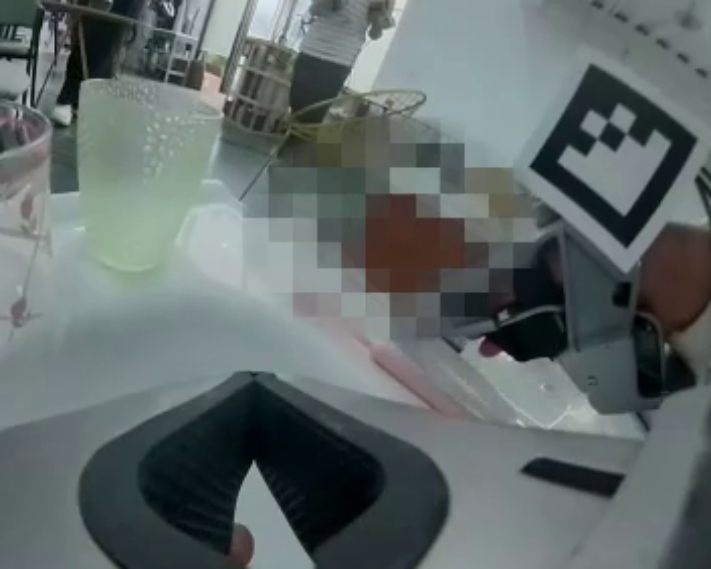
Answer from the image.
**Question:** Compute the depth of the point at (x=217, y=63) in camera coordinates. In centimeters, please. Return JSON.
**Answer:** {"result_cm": 352.5}

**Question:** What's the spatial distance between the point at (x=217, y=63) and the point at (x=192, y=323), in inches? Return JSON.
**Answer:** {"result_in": 201.6}

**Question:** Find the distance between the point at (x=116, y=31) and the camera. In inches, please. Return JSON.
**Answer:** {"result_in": 28.5}

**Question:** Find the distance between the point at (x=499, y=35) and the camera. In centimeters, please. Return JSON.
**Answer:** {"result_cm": 250.6}

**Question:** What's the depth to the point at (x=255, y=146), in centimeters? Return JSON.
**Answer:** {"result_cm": 218.2}

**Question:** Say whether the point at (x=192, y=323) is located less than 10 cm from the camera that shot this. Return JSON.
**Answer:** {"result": false}

